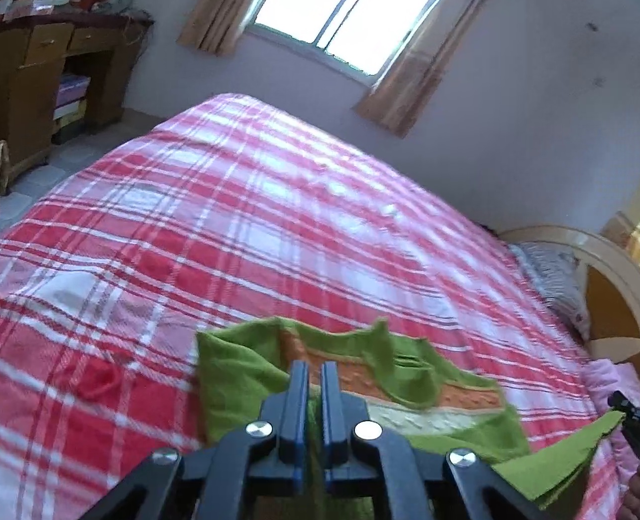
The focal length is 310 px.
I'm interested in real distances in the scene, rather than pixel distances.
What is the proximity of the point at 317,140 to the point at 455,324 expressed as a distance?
766 millimetres

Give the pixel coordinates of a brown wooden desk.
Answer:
(23, 77)

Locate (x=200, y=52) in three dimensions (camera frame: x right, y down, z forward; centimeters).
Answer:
(-73.4, -134.7, 150.6)

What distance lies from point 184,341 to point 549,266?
1.673m

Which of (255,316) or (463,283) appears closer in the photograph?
(255,316)

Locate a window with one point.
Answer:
(348,7)

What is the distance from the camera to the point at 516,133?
6.215 ft

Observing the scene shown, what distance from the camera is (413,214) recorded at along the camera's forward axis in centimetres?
86.0

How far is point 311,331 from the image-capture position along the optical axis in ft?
0.908

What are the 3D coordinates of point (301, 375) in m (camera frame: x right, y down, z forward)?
(-0.007, 0.040, 0.102)

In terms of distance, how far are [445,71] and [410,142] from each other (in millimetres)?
597

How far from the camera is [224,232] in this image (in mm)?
341

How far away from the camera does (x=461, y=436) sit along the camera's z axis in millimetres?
276

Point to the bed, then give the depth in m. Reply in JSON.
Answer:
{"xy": [233, 231], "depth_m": 0.351}

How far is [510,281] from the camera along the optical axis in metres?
0.976

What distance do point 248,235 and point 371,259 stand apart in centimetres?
21.9

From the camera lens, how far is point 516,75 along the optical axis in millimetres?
1621

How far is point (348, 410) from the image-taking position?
0.085 meters

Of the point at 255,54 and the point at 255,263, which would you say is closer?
the point at 255,263

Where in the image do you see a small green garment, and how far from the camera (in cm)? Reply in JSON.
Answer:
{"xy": [252, 377], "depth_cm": 18.8}

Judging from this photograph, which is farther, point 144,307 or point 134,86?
point 134,86
